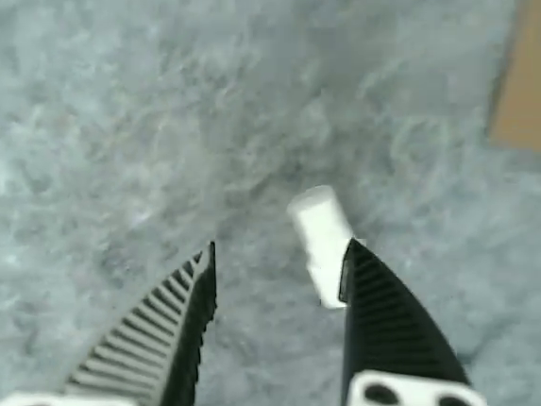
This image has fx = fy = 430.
- depth reading for the cardboard box at <530, 76>: 16.0 cm
- depth at the spot at <234, 299>: 16.1 cm
- less depth (the spot at <180, 334> vs the spot at <427, 34>): the spot at <180, 334>
- the spot at <516, 344> vs the spot at <367, 40> nearer: the spot at <367, 40>
- estimated depth of the spot at <149, 100>: 14.4 cm
- the spot at <97, 103> z distance from camera: 14.2 cm
